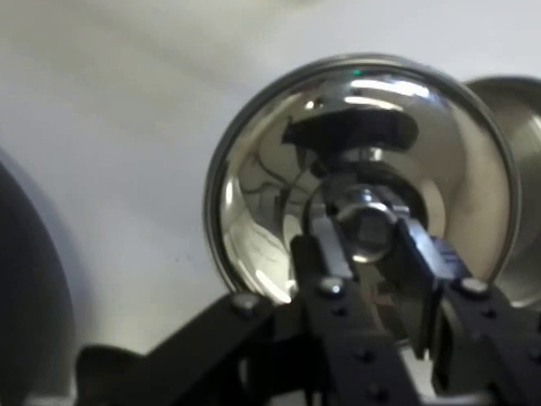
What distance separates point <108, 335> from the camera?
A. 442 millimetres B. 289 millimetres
B.
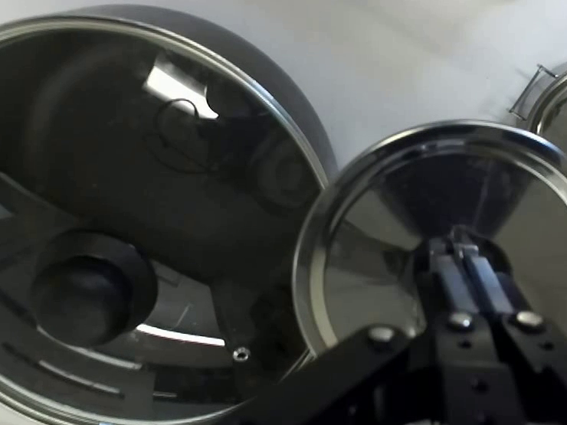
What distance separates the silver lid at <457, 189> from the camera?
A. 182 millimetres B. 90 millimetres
A.
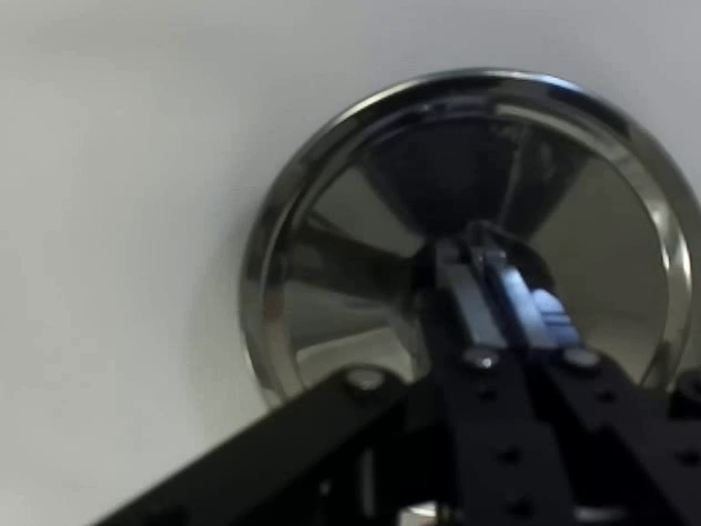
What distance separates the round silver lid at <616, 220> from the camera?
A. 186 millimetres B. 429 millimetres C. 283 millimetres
A.
